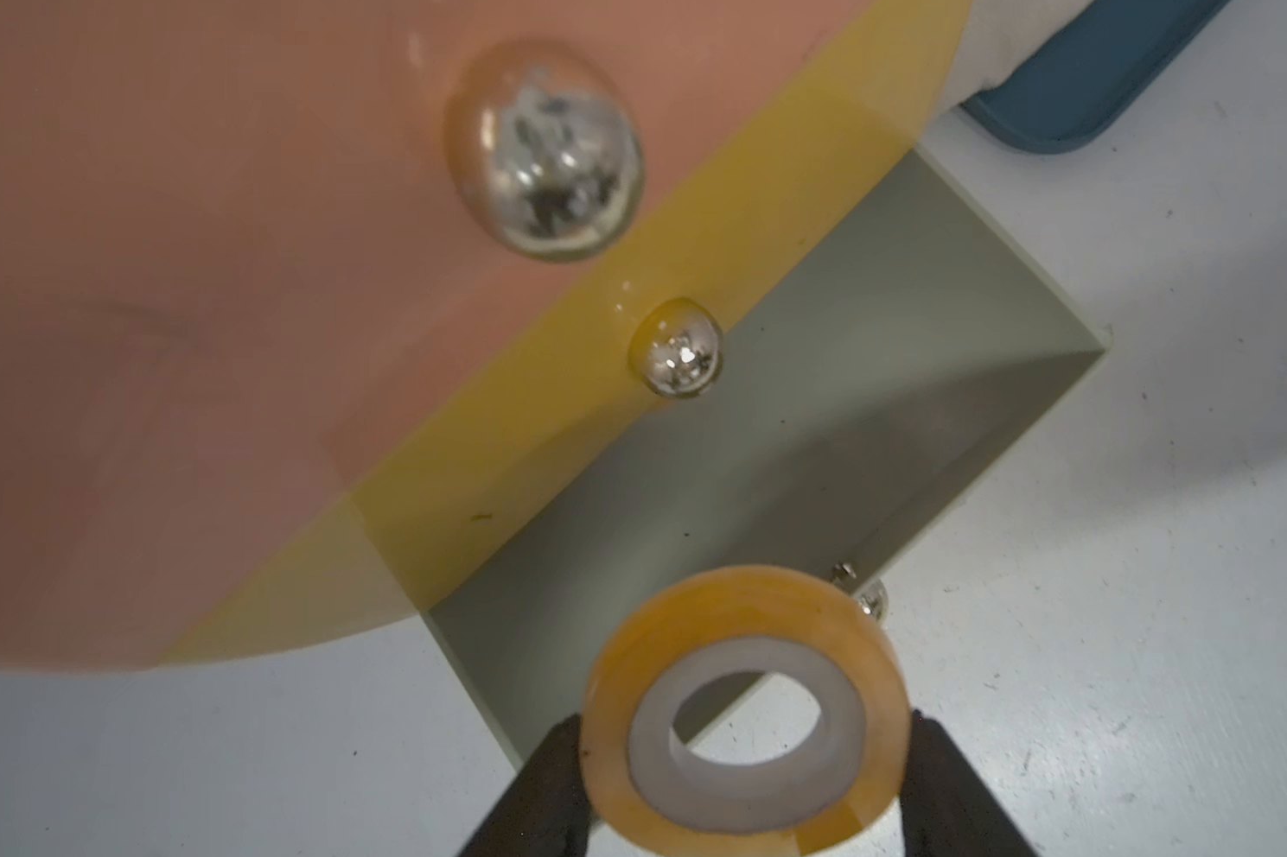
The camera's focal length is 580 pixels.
> Let's figure out how wide the round metal knob at pixel (538, 130) is. Tell me briefly.
About 19 mm.
> distance from camera to the round metal knob at pixel (538, 130)? Answer in a sentence.
The round metal knob at pixel (538, 130) sits about 56 mm away.
